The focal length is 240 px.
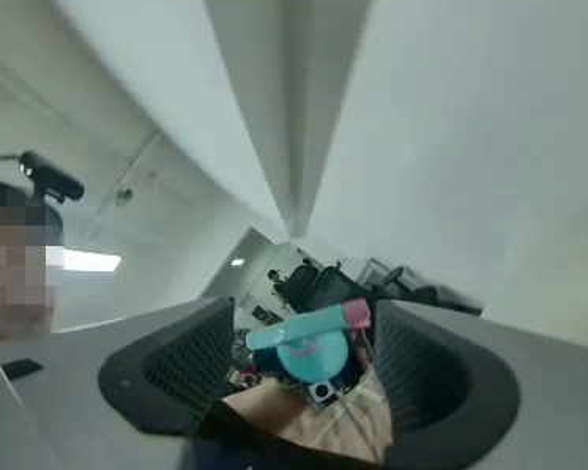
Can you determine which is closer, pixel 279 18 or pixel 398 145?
pixel 279 18

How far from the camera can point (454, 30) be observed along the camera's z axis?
19.7 centimetres

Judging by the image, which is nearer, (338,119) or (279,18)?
(279,18)

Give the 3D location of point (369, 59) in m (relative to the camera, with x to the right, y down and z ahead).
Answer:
(0.133, -0.299, 0.327)

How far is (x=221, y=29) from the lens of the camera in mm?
248

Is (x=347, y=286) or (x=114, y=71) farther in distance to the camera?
(x=347, y=286)

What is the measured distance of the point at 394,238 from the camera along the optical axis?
3.723 ft

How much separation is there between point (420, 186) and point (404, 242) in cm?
54.3

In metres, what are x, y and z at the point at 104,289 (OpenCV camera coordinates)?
(-3.038, 1.000, 3.317)

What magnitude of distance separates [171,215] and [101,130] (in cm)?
204.6

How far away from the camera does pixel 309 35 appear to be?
0.35 meters

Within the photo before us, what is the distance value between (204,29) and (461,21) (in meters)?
0.35

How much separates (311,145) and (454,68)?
0.58m

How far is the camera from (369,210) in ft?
3.31

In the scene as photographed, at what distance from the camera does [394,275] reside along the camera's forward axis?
1471 millimetres

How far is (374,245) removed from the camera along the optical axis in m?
1.49

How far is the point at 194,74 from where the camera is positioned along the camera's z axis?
1.332ft

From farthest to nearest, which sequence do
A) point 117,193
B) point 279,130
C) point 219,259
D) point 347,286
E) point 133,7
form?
point 219,259 > point 117,193 > point 347,286 > point 279,130 > point 133,7

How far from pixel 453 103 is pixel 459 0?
0.561ft

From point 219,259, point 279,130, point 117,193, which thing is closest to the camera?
point 279,130

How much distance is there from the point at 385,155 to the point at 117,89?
2.10 meters

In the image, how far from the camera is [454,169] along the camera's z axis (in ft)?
1.46

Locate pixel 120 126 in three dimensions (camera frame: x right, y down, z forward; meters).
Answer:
(-1.576, -0.903, 1.702)
